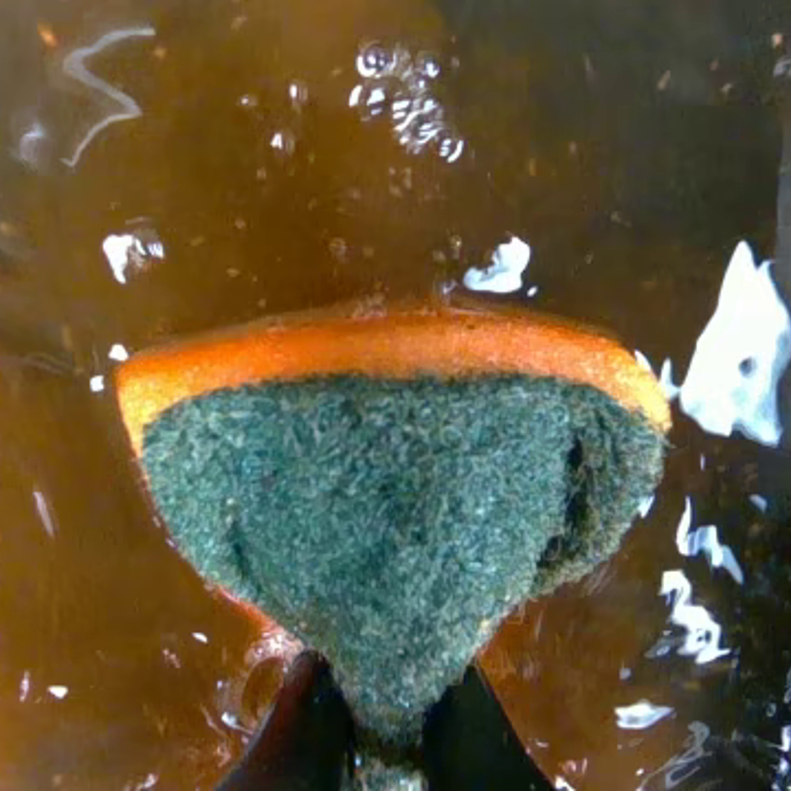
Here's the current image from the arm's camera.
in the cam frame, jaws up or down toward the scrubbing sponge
up
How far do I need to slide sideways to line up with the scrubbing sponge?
right by 0.1in
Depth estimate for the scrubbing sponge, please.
~2.8in
